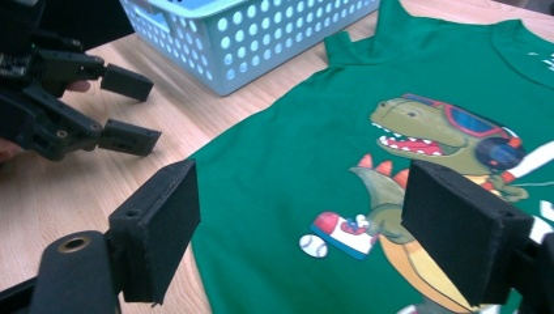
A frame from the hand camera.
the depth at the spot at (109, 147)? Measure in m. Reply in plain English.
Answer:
The z-distance from the camera to the spot at (109, 147) is 0.206 m.
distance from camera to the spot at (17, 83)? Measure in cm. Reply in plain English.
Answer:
Measured from the camera, the spot at (17, 83) is 17.6 cm away.
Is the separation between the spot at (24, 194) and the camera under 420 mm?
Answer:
Yes.
